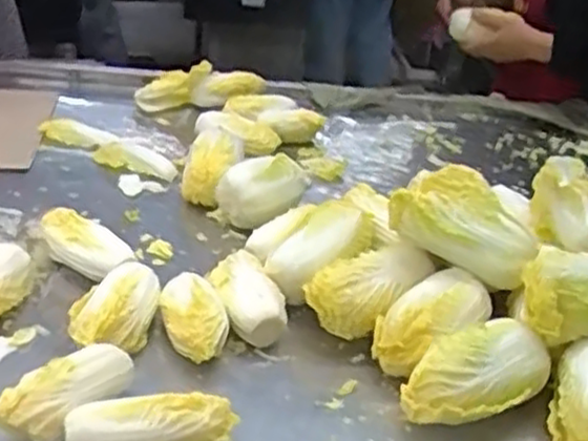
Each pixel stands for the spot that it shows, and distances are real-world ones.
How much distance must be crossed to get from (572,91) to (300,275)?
2.403 feet

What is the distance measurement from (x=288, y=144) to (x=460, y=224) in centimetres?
44.0

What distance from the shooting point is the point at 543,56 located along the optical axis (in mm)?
1259

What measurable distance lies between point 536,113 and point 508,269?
0.674 meters

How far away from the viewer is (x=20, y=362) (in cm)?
68.2

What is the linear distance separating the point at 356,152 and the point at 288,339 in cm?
48.3

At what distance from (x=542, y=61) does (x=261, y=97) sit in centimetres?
46.4

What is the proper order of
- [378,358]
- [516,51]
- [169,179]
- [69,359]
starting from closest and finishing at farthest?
[69,359] → [378,358] → [169,179] → [516,51]

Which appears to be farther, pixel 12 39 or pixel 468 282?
pixel 12 39

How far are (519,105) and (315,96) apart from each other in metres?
0.340

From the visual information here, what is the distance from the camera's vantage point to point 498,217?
766 millimetres

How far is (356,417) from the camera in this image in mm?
673

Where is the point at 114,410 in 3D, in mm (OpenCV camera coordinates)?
(-131, 139, 580)

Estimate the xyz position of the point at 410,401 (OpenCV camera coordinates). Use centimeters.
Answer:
(9.5, 14.9, 64.3)

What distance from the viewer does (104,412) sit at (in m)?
0.576

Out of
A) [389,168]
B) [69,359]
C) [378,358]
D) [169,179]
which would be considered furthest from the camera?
[389,168]

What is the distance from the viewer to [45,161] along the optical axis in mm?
1010

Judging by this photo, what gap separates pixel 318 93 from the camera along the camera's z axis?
1.328m

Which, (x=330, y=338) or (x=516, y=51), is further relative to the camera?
(x=516, y=51)

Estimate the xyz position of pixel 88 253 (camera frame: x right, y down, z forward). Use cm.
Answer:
(-20.0, 3.2, 77.4)

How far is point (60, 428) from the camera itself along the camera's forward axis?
585 mm

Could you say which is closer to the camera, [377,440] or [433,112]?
[377,440]

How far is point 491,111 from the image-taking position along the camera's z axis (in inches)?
51.26
